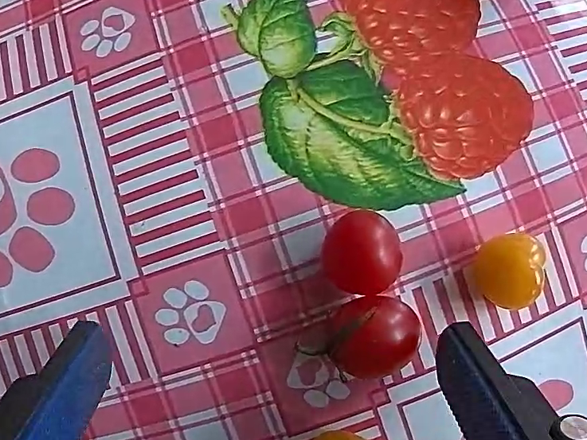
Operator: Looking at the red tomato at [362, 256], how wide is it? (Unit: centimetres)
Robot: 2.0 centimetres
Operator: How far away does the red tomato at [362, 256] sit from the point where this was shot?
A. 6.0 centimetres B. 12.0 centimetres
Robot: B. 12.0 centimetres
